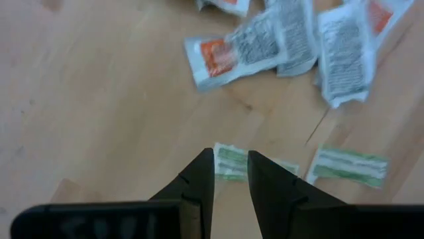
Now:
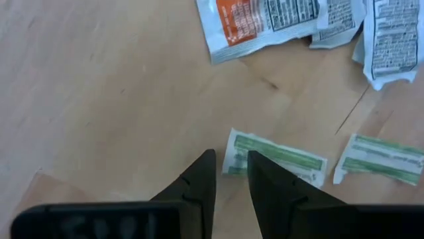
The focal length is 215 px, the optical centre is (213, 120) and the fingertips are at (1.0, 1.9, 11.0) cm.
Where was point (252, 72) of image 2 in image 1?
[231, 96]
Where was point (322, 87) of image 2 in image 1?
[289, 107]
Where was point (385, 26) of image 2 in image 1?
[335, 59]
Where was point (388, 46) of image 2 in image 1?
[340, 74]
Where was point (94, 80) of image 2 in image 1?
[106, 104]
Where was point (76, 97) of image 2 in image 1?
[92, 116]
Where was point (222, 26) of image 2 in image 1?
[205, 63]
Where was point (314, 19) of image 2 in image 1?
[276, 55]
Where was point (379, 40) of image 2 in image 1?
[332, 69]
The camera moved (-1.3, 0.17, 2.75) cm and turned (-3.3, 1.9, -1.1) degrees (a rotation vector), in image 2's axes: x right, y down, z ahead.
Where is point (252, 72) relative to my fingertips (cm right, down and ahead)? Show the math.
Match in image 1: (231, 96)
Lens distortion: small
Corrected for the turn = (231, 96) rotated by (3.3, -1.9, 1.1) degrees = (225, 84)
Shift in x = 225 − 252 = -27 px
Pixels from centre = 225 − 213 = 12 px
Depth = (focal length × move right − pixels from centre × move ahead) / shift = (215 × (-1.3) − 12 × 2.75) / (-27) = (-279.5 − 33) / (-27) = -312.5 / (-27) = 11.6 cm
Right of the camera = (x − centre x) × depth / focal length = (252 − 213) × 11.6 / 215 = 2.1 cm
Down from the camera = (y − centre y) × depth / focal length = (72 − 120) × 11.6 / 215 = -2.6 cm
Offset = (right, down, depth) − fingertips = (2.1, -2.6, 11.6) − (1.0, 1.9, 11.0) = (1.1, -4.5, 0.6) cm
Between the fingers? no
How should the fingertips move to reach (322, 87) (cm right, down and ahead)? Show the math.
Match in image 1: (289, 107)
Lens distortion: small
Corrected for the turn = (289, 107) rotated by (3.3, -1.9, 1.1) degrees = (282, 96)
Shift in x = 282 − 322 = -40 px
Pixels from centre = 282 − 213 = 69 px
Depth = (focal length × move right − pixels from centre × move ahead) / shift = (215 × (-1.3) − 69 × 2.75) / (-40) = (-279.5 − 189.75) / (-40) = -469.25 / (-40) = 11.7 cm
Right of the camera = (x − centre x) × depth / focal length = (322 − 213) × 11.7 / 215 = 5.9 cm
Down from the camera = (y − centre y) × depth / focal length = (87 − 120) × 11.7 / 215 = -1.8 cm
Offset = (right, down, depth) − fingertips = (5.9, -1.8, 11.7) − (1.0, 1.9, 11.0) = (4.9, -3.7, 0.7) cm
Between the fingers? no
